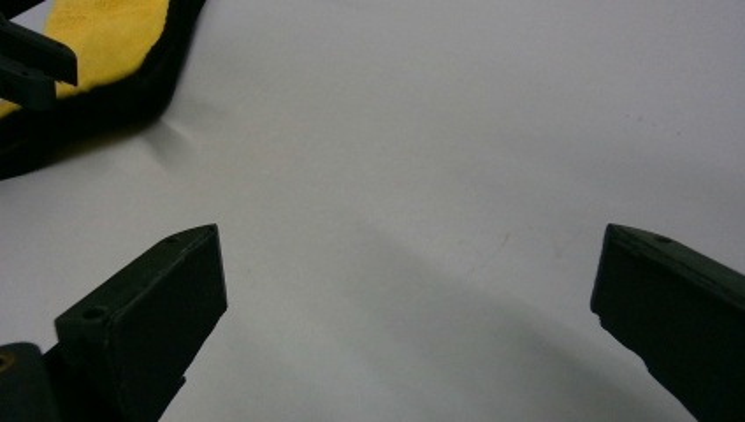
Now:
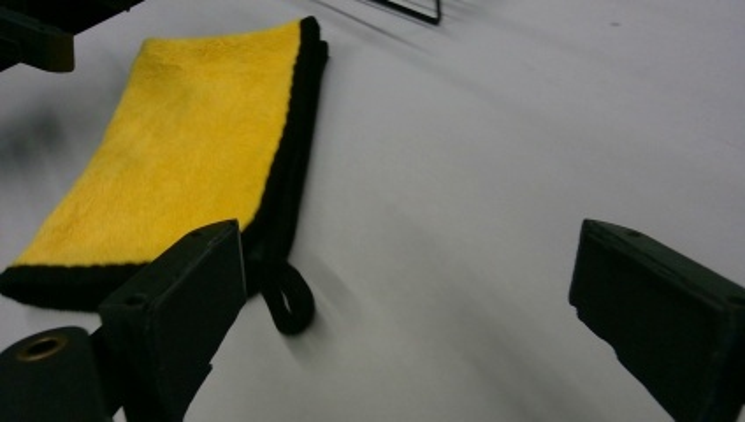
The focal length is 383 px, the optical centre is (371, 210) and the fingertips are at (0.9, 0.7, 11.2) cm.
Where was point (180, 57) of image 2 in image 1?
[84, 9]
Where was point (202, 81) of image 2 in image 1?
[107, 27]
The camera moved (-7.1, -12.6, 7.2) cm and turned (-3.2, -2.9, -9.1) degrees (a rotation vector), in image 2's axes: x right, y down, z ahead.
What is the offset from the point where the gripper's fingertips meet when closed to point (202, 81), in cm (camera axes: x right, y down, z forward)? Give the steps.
Match in image 1: (107, 27)
Lens distortion: small
With the camera's turn undone = (107, 27) rotated by (3.2, 2.9, 9.1) degrees = (160, -32)
Disparity in y = -32 − 81 = -113 px
Pixels from centre = -32 − 210 = -242 px
Depth = (focal length × move down − pixels from centre × move ahead) / disparity = (383 × (-12.6) − (-242) × 7.2) / (-113) = (-4825.8 − (-1742.4)) / (-113) = -3083.4 / (-113) = 27.3 cm
Right of the camera = (x − centre x) × depth / focal length = (202 − 371) × 27.3 / 383 = -12.0 cm
Down from the camera = (y − centre y) × depth / focal length = (81 − 210) × 27.3 / 383 = -9.2 cm
Offset = (right, down, depth) − fingertips = (-12.0, -9.2, 27.3) − (0.9, 0.7, 11.2) = (-12.9, -9.9, 16.1) cm
Between the fingers? no
